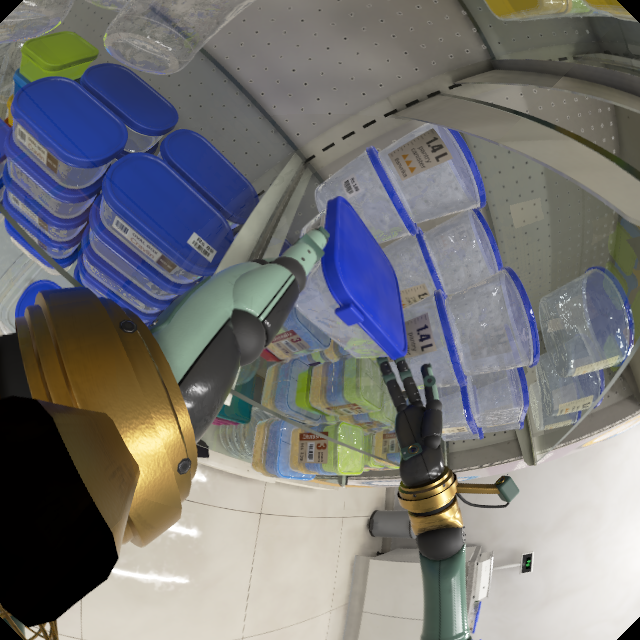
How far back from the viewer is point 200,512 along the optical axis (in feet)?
2.53

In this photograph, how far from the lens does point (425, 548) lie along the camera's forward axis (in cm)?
18.6

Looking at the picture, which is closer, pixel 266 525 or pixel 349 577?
pixel 266 525

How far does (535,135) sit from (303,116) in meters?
0.36

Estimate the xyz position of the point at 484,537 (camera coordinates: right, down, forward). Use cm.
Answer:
(127.1, 168.1, 124.5)

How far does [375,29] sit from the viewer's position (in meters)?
0.20

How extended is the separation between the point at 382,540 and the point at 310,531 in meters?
1.08

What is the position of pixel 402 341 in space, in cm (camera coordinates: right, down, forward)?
(9.2, 2.4, 28.2)

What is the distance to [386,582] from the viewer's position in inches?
42.10

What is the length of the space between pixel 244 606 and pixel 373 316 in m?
1.44

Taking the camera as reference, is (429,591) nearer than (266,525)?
Yes

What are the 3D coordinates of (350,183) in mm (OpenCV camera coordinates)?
(40, -179, 312)

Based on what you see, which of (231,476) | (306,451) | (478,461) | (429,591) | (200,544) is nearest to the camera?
(429,591)

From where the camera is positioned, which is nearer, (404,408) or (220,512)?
(404,408)

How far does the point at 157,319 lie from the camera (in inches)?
2.52

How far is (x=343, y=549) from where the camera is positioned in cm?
130.5

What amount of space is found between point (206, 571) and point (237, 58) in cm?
151.9

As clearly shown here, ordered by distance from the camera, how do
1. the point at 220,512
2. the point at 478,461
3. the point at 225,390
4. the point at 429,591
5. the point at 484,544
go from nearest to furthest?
the point at 225,390
the point at 429,591
the point at 478,461
the point at 220,512
the point at 484,544

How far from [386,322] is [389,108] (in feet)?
1.11

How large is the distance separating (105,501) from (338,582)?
2083mm

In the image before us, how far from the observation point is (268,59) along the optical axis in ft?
0.84

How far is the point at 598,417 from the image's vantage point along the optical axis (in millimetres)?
387

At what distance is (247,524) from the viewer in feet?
2.97
